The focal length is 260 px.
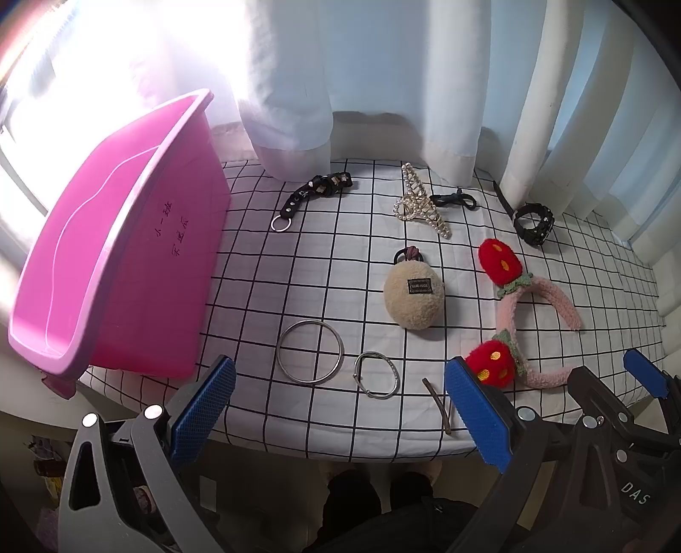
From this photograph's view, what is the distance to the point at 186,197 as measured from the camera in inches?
9.19

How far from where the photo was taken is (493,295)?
295 millimetres

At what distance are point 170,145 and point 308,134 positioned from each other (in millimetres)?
195

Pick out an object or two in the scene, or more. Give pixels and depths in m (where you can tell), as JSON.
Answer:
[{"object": "smaller bangle", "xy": [376, 374]}, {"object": "beige plush hair tie", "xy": [413, 293]}, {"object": "black chain", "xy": [325, 186]}, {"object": "pink strawberry headband", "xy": [506, 314], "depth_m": 0.258}, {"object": "pink bin", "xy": [115, 259]}, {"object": "large silver bangle", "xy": [310, 357]}]

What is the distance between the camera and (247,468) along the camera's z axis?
82.1cm

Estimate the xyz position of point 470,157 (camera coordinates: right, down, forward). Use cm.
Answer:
(19.0, -18.8, 31.6)

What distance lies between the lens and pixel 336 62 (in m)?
0.27

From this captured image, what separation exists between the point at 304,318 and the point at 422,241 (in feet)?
0.60

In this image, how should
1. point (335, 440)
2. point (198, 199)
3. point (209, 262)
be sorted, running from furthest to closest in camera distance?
point (209, 262) > point (198, 199) > point (335, 440)

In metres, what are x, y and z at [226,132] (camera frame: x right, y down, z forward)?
(-0.206, -0.274, 0.377)

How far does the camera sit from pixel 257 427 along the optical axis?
0.24 m

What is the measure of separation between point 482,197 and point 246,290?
0.39m

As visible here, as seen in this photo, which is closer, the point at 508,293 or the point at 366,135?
the point at 508,293

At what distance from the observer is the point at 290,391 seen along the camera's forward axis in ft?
0.85

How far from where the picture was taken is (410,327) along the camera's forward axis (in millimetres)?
268

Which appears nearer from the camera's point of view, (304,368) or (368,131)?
(304,368)

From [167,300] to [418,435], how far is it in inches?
11.35

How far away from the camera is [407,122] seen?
13.54 inches
